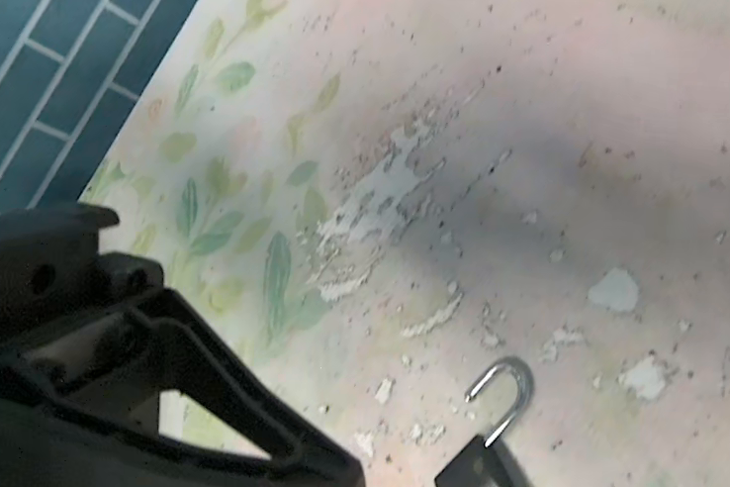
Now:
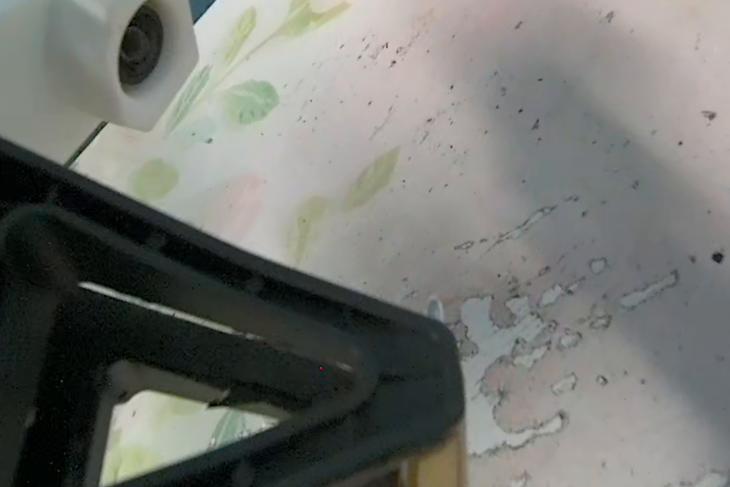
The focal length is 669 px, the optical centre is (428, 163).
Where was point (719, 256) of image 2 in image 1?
[499, 68]
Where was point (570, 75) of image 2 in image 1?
[425, 7]
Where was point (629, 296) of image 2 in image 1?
[465, 99]
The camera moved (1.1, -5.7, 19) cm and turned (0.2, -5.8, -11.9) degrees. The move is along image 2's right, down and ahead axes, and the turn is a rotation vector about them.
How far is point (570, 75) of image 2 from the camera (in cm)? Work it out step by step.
In image 1: (425, 7)
Lens distortion: small, but non-square pixels can throw off triangulation
Estimated depth ≈ 22.9 cm
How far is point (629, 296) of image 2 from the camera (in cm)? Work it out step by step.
In image 1: (465, 99)
Lens distortion: small, but non-square pixels can throw off triangulation
Estimated depth ≈ 17.9 cm
